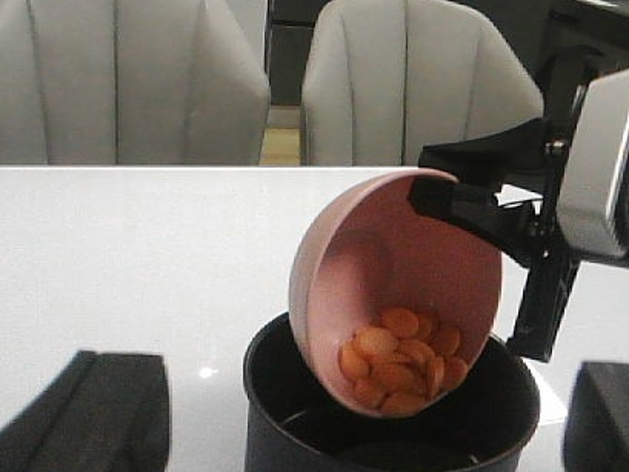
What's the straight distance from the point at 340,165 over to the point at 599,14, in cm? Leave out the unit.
122.9

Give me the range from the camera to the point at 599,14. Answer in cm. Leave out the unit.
217.6

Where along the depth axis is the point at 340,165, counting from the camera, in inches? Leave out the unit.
54.8

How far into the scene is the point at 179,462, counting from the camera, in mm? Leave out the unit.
482

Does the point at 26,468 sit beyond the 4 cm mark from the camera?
yes

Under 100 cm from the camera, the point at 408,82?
no

